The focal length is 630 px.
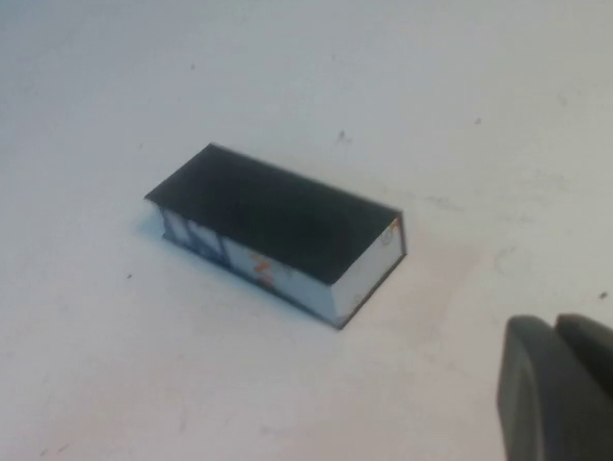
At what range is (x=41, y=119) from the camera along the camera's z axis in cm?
63.0

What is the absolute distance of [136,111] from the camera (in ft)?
1.945

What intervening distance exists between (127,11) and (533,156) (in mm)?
536

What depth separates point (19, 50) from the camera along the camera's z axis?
765 mm

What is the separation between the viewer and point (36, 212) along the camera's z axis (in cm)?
51.5

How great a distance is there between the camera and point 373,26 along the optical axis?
0.600 metres

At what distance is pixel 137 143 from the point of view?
553mm

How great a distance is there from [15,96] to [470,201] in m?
0.508

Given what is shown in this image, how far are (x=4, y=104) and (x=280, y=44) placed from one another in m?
0.299

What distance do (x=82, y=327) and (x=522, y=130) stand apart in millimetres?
331

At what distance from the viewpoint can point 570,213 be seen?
39.0 cm

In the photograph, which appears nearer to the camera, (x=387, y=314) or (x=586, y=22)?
(x=387, y=314)

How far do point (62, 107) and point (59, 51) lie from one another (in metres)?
0.135

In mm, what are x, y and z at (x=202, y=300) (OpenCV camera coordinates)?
(-67, 45, 404)

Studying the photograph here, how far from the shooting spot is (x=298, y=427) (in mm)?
322

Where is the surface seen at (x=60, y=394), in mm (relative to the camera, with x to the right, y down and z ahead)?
(-146, 98, 376)

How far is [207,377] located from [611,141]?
306mm

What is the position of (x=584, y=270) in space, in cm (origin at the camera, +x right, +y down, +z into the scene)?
(15.7, 2.2, 35.7)

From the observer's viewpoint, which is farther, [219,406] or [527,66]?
[527,66]

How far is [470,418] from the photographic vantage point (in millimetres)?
311
